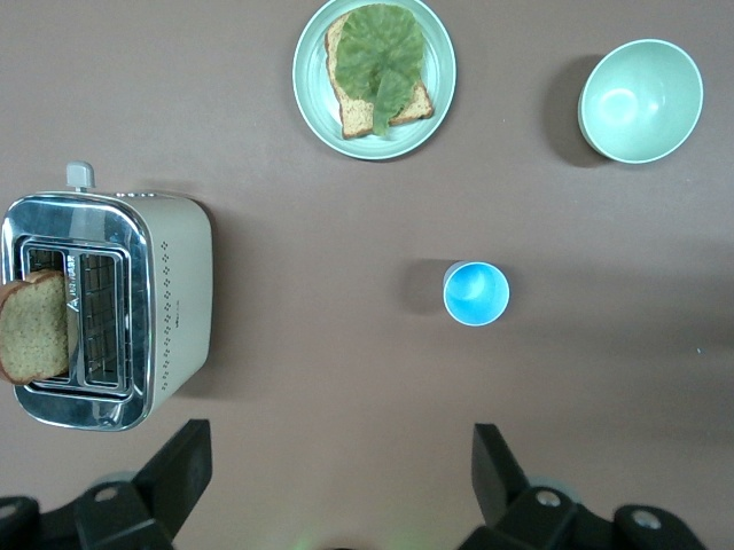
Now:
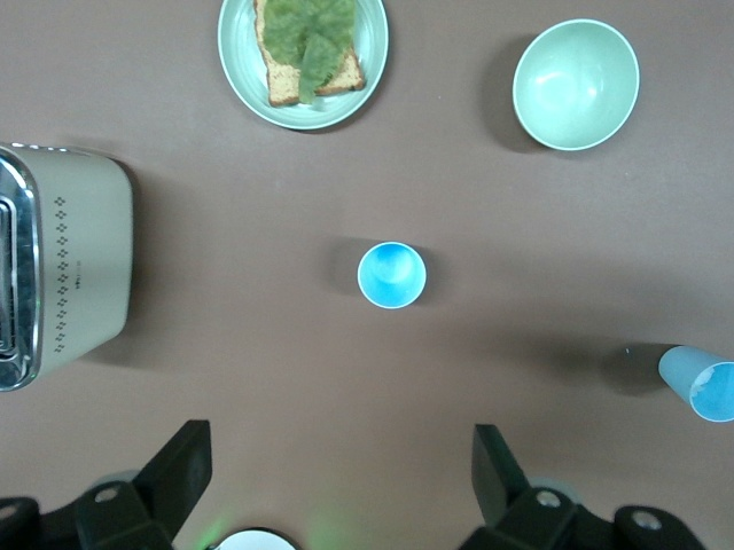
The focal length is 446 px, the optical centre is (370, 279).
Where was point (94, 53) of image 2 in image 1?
[171, 100]
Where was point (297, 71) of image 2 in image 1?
[369, 105]
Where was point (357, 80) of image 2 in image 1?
[427, 110]
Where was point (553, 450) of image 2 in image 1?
[630, 453]
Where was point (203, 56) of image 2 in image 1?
[275, 96]
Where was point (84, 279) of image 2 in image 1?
[181, 317]
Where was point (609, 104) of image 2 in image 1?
[672, 117]
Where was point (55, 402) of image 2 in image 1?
[138, 438]
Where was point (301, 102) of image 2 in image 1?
[373, 133]
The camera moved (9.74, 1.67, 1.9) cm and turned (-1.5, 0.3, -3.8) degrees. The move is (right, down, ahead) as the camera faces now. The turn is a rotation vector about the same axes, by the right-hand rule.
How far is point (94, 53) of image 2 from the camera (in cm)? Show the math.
Same point in image 1: (171, 100)
Lens distortion: small
Corrected for the turn = (171, 100) rotated by (1.5, -0.3, 3.8) degrees = (179, 73)
Parallax in x = 179 - 94 = 85 px
Pixels from centre = 179 - 370 = -191 px
Depth = (focal length * move right - pixels from centre * move ahead) / parallax = (446 * 9.74 - (-191) * 1.9) / 85 = (4344.04 - (-362.9)) / 85 = 4706.94 / 85 = 55.4 cm
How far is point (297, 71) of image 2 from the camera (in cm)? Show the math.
Same point in image 1: (369, 105)
Lens distortion: small
Corrected for the turn = (369, 105) rotated by (1.5, -0.3, 3.8) degrees = (379, 92)
Parallax in x = 379 - 297 = 82 px
Pixels from centre = 379 - 370 = 9 px
Depth = (focal length * move right - pixels from centre * move ahead) / parallax = (446 * 9.74 - 9 * 1.9) / 82 = (4344.04 - 17.1) / 82 = 4326.94 / 82 = 52.8 cm
